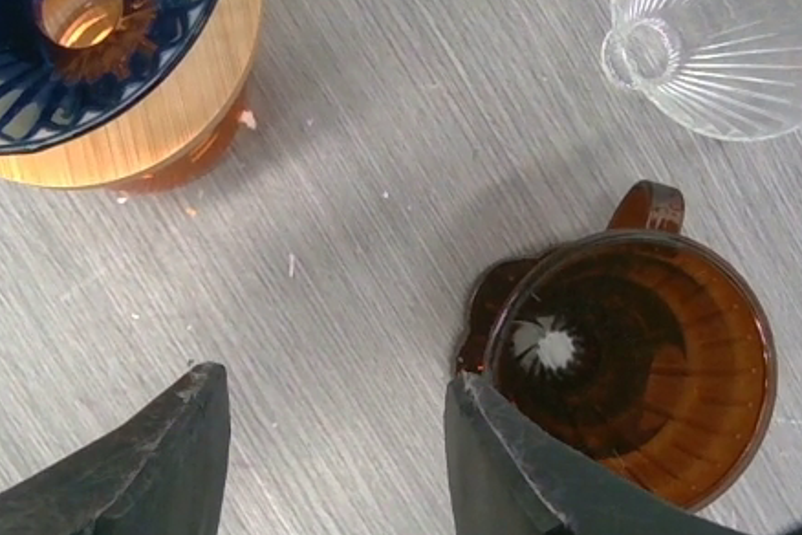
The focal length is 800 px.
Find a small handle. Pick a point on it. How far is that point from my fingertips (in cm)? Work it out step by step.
Where the fingertips would meet: at (334, 390), depth ≈ 14.9 cm
Small handle: at (649, 209), depth ≈ 28.5 cm
Ahead = object depth - fingertip depth = 28.5 - 14.9 = 13.6 cm
Right of the fingertips ≈ 11.0 cm
Down from the fingertips ≈ -4.8 cm
Straight-line distance = √(ahead² + right² + down²) = √(13.6² + 11.0² + (-4.8)²) = 18.1 cm
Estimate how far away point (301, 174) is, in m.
0.34
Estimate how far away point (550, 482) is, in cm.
9.1
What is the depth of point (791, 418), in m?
0.37
